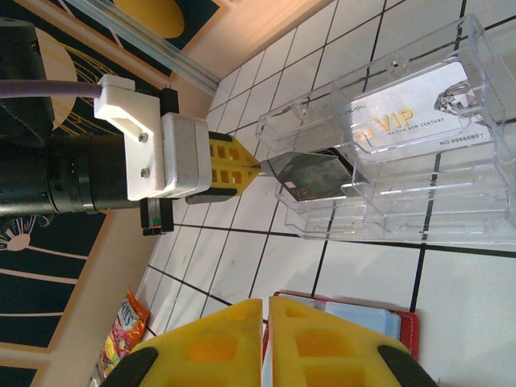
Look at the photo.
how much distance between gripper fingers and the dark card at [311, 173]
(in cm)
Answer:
21.2 centimetres.
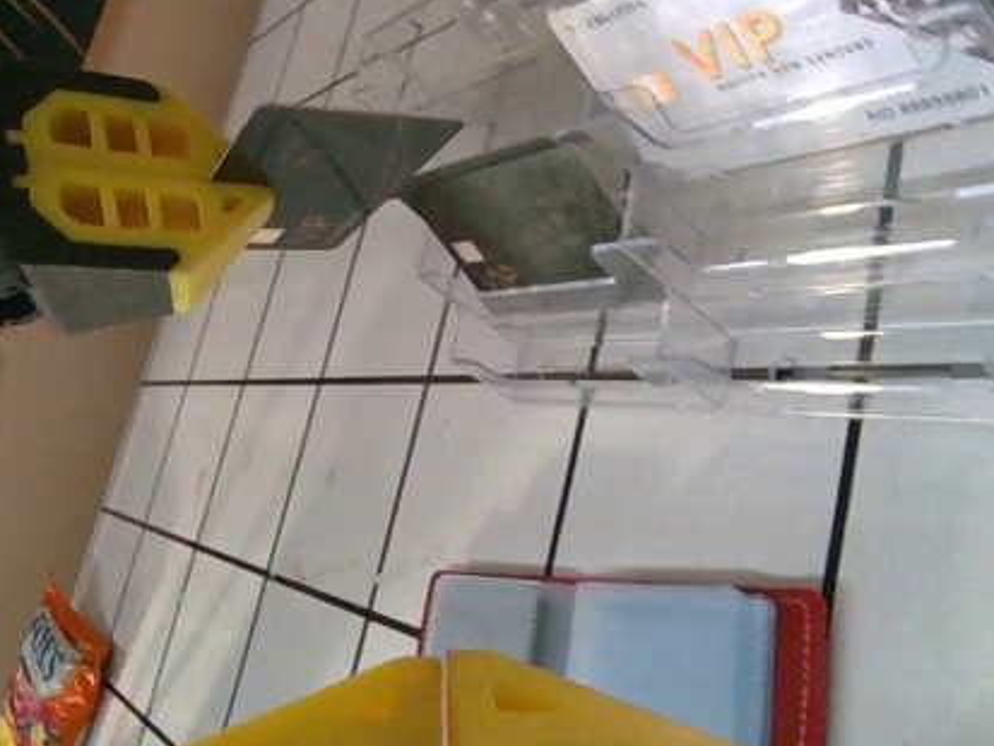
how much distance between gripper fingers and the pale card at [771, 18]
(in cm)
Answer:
16.3 centimetres.
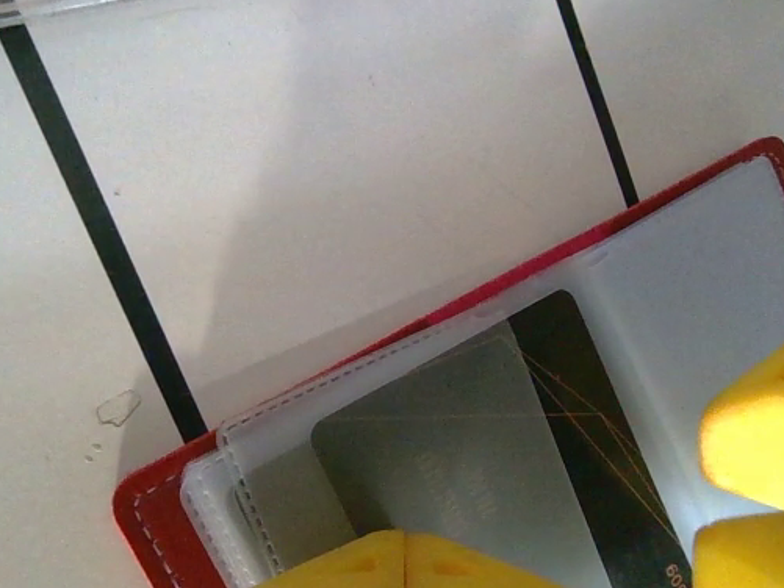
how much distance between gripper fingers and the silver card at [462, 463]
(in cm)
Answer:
1.9 centimetres.
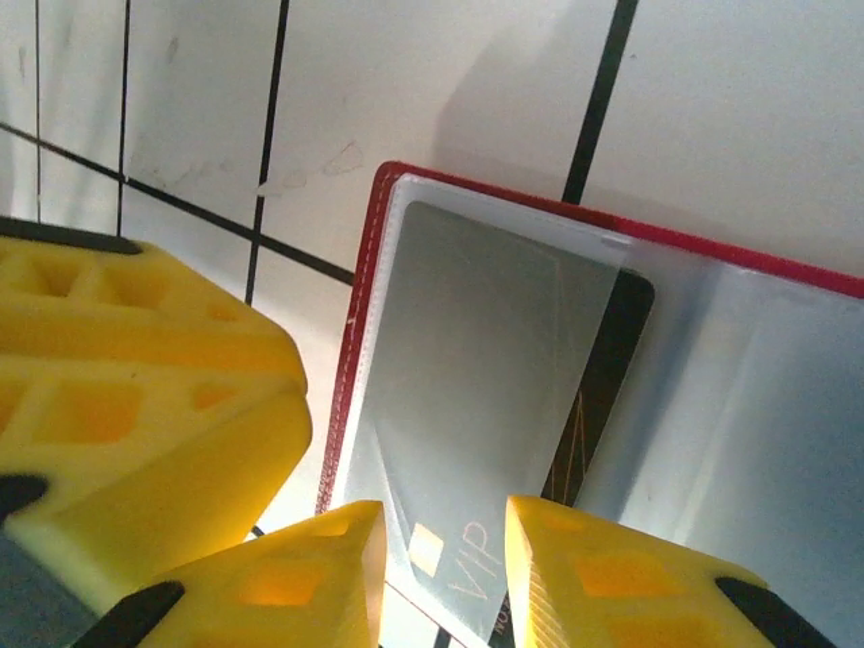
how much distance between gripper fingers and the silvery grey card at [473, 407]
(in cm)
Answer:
2.8 centimetres.
